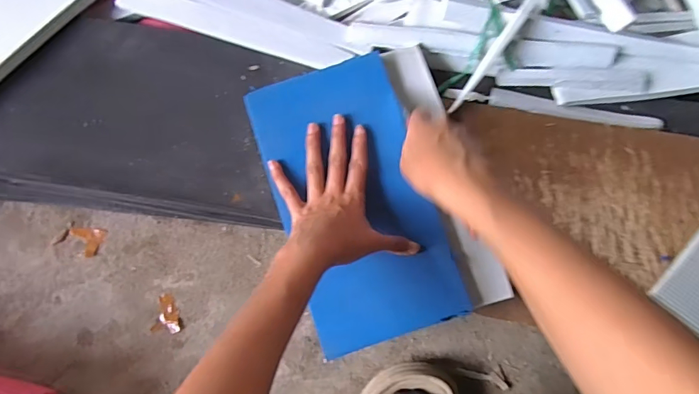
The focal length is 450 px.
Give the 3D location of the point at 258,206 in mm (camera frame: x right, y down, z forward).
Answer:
(-100, 10, 493)

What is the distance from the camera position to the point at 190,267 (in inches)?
21.19

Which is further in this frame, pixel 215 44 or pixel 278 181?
pixel 215 44

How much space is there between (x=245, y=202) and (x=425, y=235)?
0.200 m

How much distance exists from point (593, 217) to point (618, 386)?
0.285m

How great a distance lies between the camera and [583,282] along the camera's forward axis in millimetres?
248

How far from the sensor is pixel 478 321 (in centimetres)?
52.2

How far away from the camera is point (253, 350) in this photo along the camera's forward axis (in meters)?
0.278

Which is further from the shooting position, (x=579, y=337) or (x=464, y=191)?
(x=464, y=191)

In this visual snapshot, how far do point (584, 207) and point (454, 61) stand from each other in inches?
8.34

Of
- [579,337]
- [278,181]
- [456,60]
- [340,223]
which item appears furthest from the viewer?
[456,60]

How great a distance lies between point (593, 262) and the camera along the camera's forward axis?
0.253m

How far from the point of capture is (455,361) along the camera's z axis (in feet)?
1.677

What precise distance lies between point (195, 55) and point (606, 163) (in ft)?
1.552

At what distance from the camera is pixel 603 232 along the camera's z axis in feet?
1.528

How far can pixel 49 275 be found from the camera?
53.9cm

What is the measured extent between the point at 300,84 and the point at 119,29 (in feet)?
0.764

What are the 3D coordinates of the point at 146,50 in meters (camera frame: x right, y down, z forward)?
(-0.237, -0.171, 0.523)

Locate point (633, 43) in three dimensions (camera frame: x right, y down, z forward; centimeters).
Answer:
(30.5, -16.4, 48.1)

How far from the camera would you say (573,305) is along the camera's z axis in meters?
0.247

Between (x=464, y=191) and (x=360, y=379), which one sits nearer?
(x=464, y=191)

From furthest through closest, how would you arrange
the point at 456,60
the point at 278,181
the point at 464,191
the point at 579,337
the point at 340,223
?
1. the point at 456,60
2. the point at 278,181
3. the point at 340,223
4. the point at 464,191
5. the point at 579,337

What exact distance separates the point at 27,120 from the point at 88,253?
16.6 centimetres
